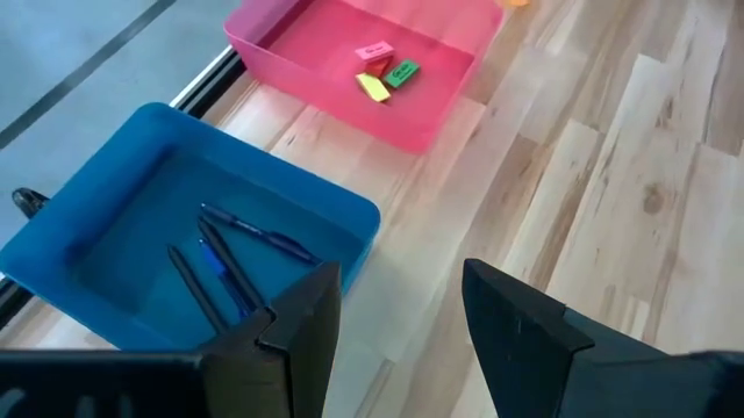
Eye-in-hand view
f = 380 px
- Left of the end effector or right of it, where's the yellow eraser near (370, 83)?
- Left.
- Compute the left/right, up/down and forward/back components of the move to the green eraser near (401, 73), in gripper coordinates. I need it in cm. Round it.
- Right 2 cm; up 6 cm; forward 38 cm.
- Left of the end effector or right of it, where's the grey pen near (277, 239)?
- Left.
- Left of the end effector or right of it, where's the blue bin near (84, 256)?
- Left.
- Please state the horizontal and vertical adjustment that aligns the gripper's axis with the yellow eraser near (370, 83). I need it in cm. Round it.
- Left 2 cm; up 5 cm.
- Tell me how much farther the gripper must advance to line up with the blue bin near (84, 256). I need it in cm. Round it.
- About 22 cm.
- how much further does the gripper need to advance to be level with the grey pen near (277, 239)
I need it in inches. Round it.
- About 9 in.
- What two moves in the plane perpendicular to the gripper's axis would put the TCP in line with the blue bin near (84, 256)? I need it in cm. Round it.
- Left 29 cm; down 11 cm.
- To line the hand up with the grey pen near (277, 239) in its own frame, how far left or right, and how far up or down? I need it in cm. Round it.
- Left 11 cm; down 9 cm.
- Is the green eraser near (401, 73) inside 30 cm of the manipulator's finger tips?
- No.
